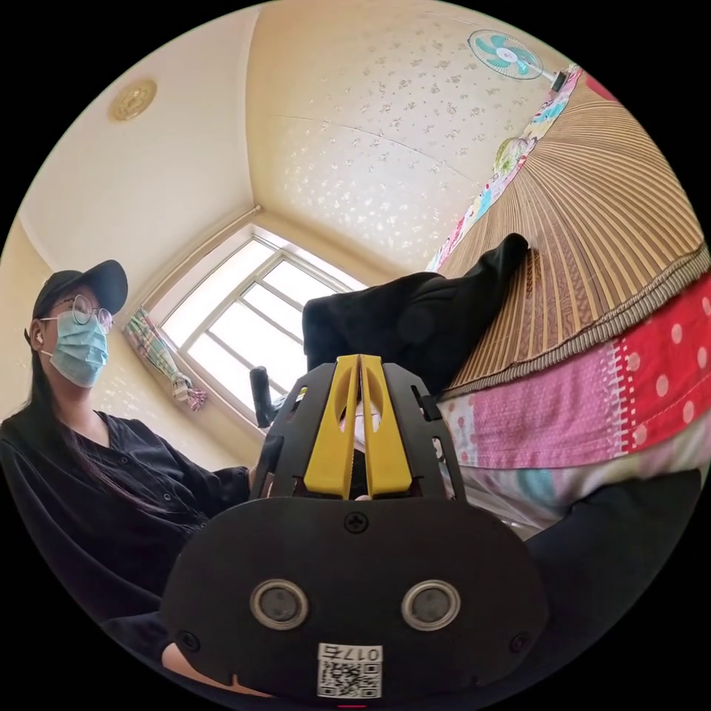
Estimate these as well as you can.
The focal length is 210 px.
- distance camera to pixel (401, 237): 2.0 m
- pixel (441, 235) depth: 1.7 m
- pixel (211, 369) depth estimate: 2.0 m
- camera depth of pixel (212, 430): 1.7 m
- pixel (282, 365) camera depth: 2.2 m
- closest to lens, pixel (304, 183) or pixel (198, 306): pixel (304, 183)
